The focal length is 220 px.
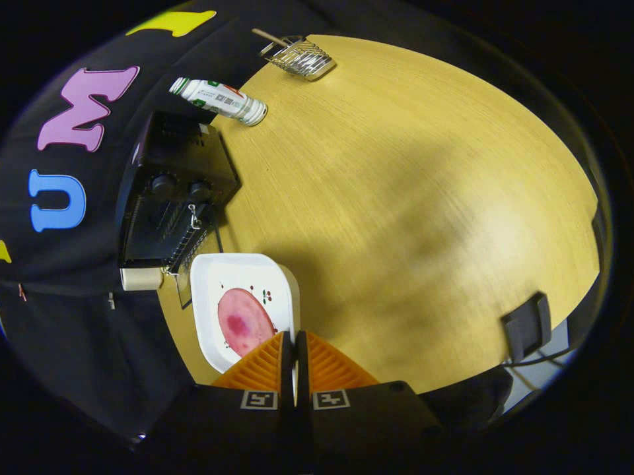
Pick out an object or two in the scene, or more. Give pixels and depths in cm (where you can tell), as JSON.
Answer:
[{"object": "black toaster oven", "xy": [177, 165], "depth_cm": 25.2}, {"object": "pale handle", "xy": [140, 278], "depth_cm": 56.9}, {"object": "small black block", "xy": [526, 325]}, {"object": "white square plate", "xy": [216, 278]}, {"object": "metal wire holder", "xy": [298, 58]}, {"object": "wire rack", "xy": [188, 245]}]

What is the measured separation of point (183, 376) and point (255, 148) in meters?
1.055

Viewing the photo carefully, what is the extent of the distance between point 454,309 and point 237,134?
50.5 cm

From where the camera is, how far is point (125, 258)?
0.363m

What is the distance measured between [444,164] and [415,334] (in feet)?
0.719

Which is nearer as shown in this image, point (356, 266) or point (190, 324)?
point (356, 266)

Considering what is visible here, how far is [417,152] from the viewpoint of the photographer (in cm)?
21.0

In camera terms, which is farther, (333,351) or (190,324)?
(190,324)

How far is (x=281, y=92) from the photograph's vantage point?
32.8 cm

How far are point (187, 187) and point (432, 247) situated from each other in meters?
0.347

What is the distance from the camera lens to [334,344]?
0.861 ft

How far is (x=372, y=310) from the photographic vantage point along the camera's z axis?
0.238 metres

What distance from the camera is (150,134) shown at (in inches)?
9.66

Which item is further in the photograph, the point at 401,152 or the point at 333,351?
the point at 401,152

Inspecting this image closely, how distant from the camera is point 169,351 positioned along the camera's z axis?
2.202 feet

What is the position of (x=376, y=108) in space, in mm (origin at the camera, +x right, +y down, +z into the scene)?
(83, -197, 232)

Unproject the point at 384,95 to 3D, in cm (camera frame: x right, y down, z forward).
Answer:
(9.8, -22.2, 22.4)

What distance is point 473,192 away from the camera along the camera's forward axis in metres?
0.179
